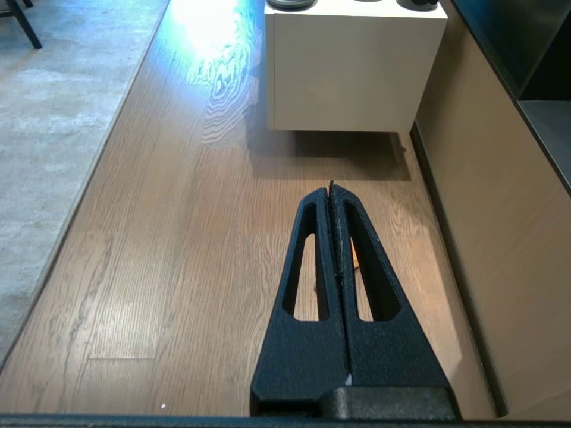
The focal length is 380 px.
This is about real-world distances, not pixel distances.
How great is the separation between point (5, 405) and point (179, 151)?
689mm

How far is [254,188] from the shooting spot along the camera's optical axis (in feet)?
3.30

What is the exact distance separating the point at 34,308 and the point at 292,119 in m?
0.71

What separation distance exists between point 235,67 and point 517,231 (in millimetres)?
1090

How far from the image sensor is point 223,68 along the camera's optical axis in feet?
4.47

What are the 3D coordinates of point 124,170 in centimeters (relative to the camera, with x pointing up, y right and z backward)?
(11.7, -43.5, -103.2)

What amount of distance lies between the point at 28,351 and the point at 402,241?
0.82m

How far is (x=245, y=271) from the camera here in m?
0.85

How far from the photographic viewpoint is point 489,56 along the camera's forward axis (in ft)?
2.32

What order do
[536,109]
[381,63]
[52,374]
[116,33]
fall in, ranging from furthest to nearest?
1. [116,33]
2. [381,63]
3. [52,374]
4. [536,109]

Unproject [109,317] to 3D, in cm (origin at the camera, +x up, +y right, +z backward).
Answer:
(-20.9, -35.7, -77.7)

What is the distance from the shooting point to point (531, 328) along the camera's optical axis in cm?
59.3

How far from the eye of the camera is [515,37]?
636 millimetres

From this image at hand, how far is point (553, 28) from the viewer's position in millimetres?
550

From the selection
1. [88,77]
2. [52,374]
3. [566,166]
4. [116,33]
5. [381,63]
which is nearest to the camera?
[566,166]

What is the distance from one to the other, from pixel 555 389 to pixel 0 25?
2.05 metres

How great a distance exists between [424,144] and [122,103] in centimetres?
92.8

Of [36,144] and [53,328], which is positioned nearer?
[53,328]

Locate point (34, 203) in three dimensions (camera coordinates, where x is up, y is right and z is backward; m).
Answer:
(0.026, -0.623, -0.951)

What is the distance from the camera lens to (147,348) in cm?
73.7

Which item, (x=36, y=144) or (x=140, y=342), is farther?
(x=36, y=144)

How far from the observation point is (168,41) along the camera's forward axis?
1.46 m

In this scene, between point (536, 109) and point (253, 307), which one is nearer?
point (536, 109)
